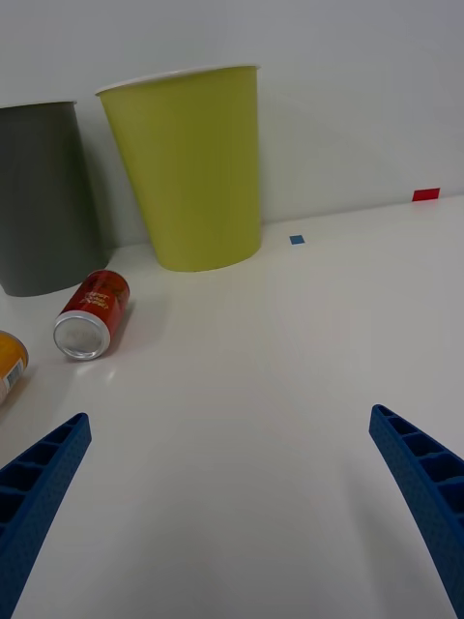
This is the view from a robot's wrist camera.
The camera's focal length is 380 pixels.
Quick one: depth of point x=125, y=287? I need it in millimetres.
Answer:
417 millimetres or so.
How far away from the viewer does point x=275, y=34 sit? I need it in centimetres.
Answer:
Around 52.1 centimetres.
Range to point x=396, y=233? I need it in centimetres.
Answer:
Its depth is about 53.0 centimetres.
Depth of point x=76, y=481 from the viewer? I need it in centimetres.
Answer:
23.8 centimetres from the camera.
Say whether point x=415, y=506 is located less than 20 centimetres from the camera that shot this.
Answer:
yes
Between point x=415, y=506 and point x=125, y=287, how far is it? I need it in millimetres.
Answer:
Around 361 millimetres.
